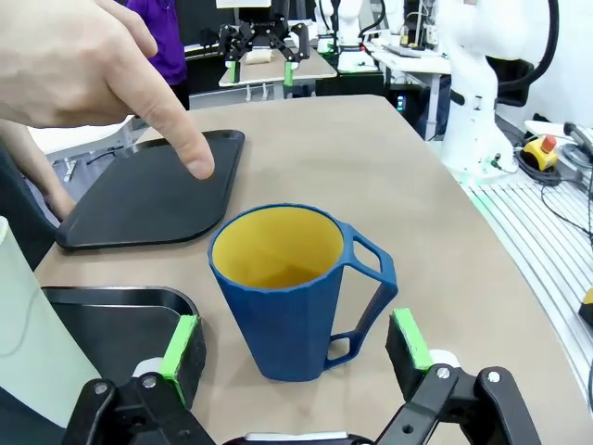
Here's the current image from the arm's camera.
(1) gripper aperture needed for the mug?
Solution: The mug: about 9.4 centimetres.
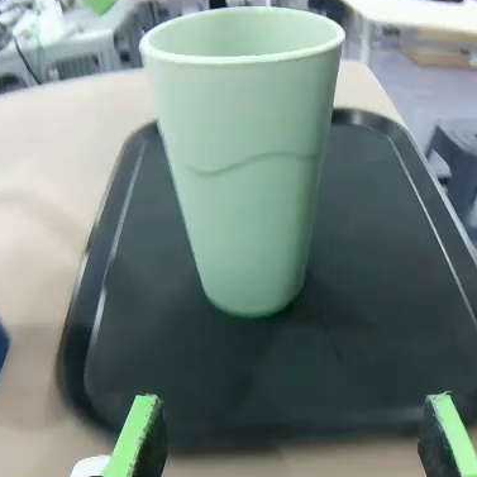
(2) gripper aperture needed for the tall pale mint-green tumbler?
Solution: The tall pale mint-green tumbler: about 7.4 centimetres.
